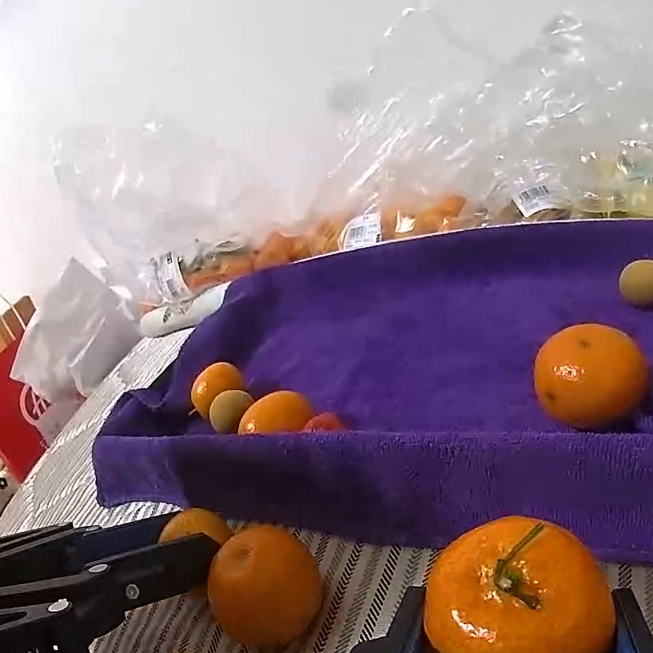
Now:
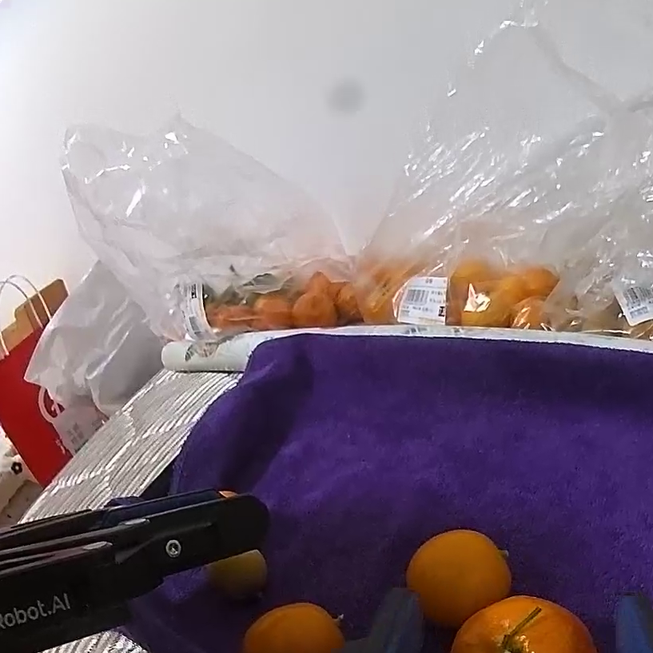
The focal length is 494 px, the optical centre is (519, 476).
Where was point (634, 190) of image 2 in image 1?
[520, 121]
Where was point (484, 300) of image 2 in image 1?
[410, 222]
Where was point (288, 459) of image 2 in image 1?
[262, 352]
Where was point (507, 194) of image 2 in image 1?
[422, 142]
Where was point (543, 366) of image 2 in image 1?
[455, 249]
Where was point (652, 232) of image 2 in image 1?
[536, 148]
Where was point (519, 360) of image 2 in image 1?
[436, 249]
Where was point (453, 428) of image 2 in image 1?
[391, 305]
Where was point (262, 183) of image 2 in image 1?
[220, 162]
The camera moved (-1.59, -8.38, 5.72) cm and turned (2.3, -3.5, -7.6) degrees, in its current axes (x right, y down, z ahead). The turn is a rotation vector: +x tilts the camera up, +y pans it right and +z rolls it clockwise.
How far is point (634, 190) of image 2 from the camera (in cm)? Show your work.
Match in image 1: (520, 121)
Lens distortion: too large to triangulate
Estimated depth ≈ 27.9 cm
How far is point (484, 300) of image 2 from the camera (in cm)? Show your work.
Match in image 1: (410, 222)
Lens distortion: too large to triangulate
Estimated depth ≈ 31.3 cm
